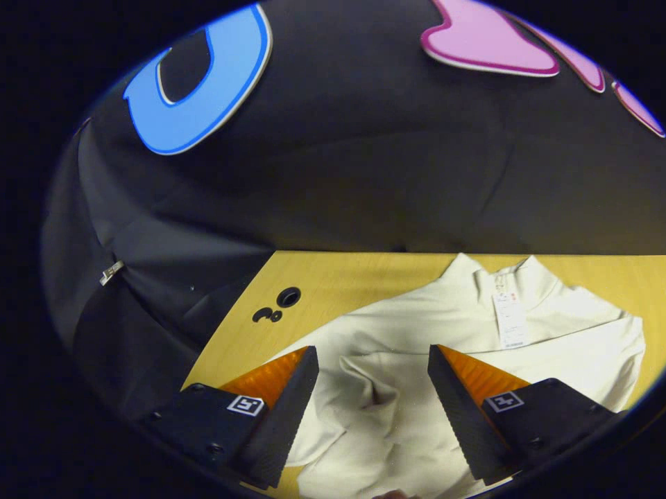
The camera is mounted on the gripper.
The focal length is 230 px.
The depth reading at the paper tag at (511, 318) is 0.211 meters.
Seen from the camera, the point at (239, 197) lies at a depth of 0.342 meters.
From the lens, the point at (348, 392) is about 0.232 meters away.
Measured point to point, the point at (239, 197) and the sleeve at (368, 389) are 0.377 meters apart.
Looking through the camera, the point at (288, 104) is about 0.175 meters away.
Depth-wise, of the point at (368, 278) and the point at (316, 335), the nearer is the point at (316, 335).
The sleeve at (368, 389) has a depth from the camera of 0.222 meters.
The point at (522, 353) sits 0.168 meters from the camera.
